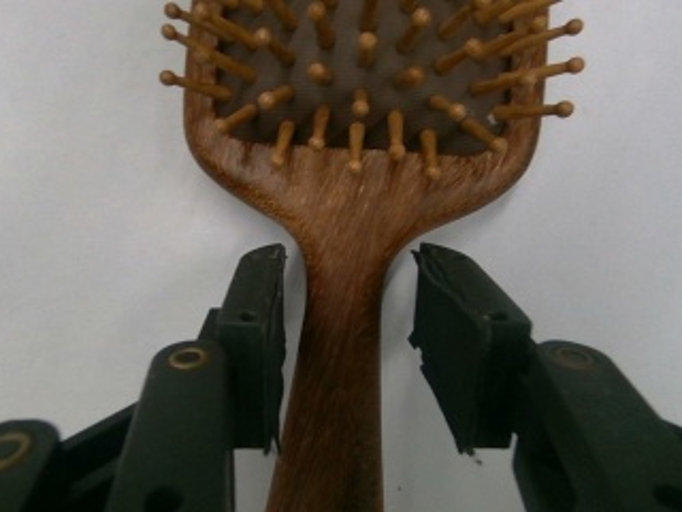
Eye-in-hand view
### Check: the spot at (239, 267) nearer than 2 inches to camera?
No

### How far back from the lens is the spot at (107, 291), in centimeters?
12 centimeters

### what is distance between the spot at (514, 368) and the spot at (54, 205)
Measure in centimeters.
12 centimeters

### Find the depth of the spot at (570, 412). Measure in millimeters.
59 millimeters

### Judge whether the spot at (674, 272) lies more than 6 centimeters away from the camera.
Yes

